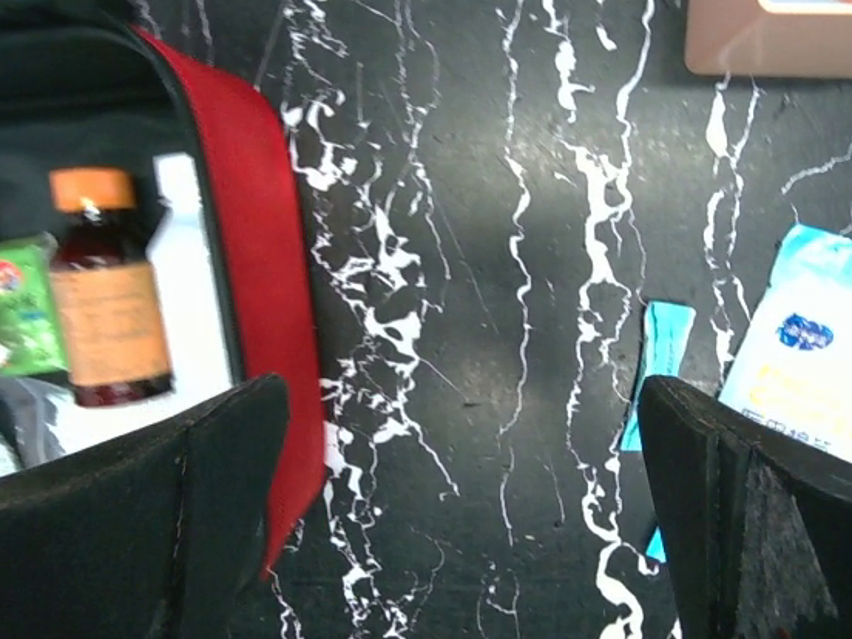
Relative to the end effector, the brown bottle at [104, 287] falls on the left.
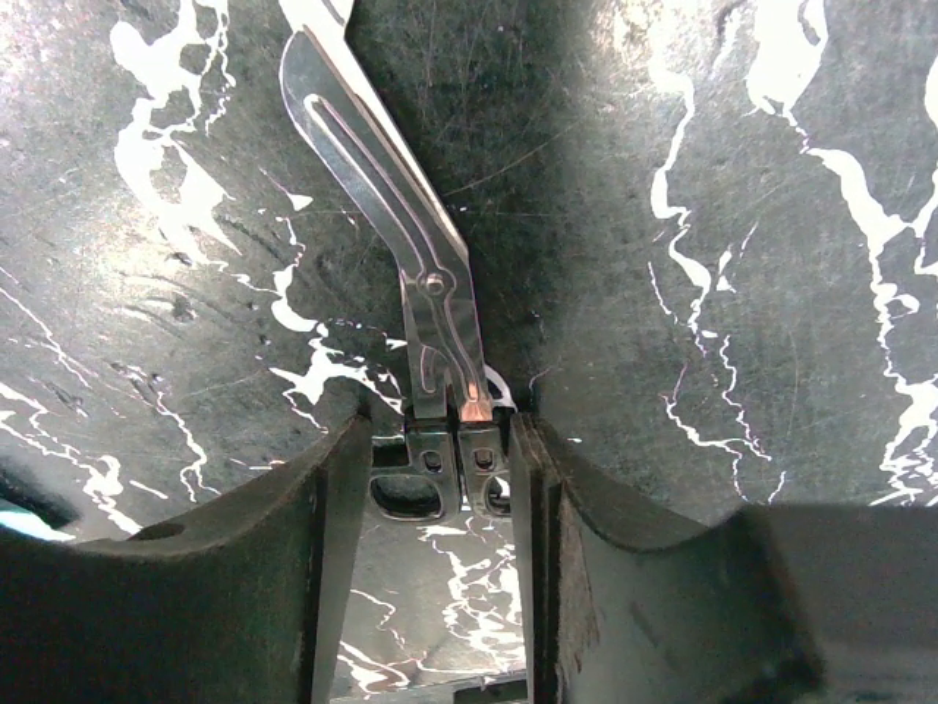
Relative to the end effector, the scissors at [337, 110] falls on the left.
